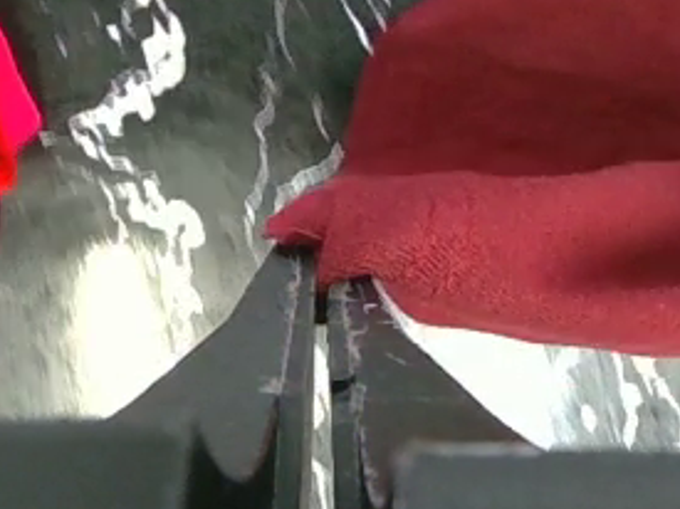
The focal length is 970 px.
Need the closer of the spot at pixel (646, 95) and the spot at pixel (280, 273) to the camera. Return JSON. -> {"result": "spot at pixel (280, 273)"}
From this vantage point, how far off is the spot at pixel (196, 134) in cm? Return JSON. -> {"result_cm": 40.4}
Please compare the spot at pixel (137, 228) and the spot at pixel (619, 317) and say which is nearer to the camera. Return JSON. -> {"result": "spot at pixel (619, 317)"}
Guess how far the spot at pixel (612, 315) is from the lens. Measure in cm. Return JSON. -> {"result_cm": 25.1}
What is the true 3D distance from the spot at pixel (619, 317) to the spot at pixel (612, 315) in cm? Return JSON. -> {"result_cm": 0.2}
I want to know how far the spot at pixel (139, 97) is from the camera. Measure in cm. Return JSON. -> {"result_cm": 40.0}
Distance from the spot at pixel (646, 95) to the spot at pixel (196, 134) in cm? Return JSON. -> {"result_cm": 18.7}
